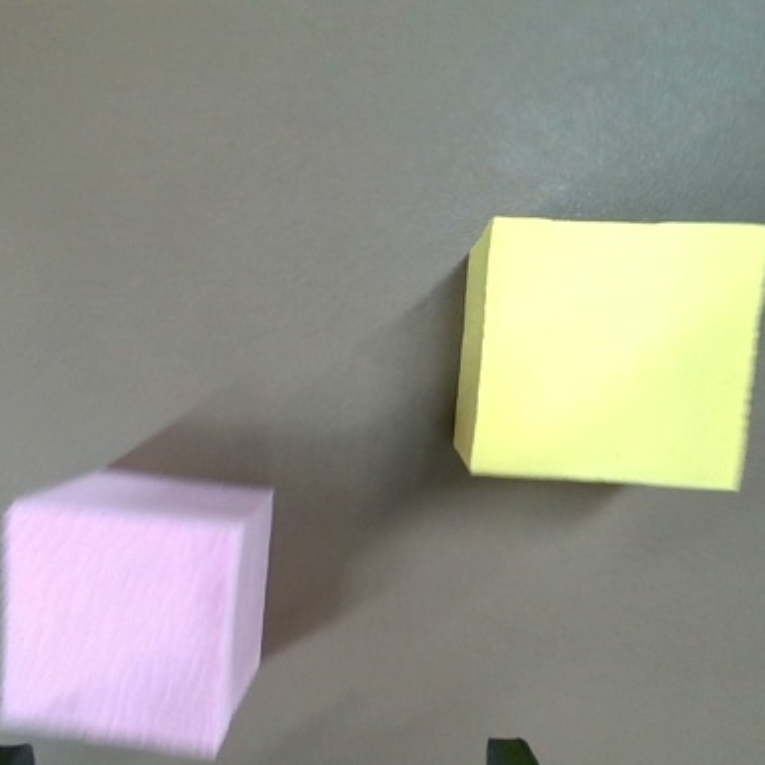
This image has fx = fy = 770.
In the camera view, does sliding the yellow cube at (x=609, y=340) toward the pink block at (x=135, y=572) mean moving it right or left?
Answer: left
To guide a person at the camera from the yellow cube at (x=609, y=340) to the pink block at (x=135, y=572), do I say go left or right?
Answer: left
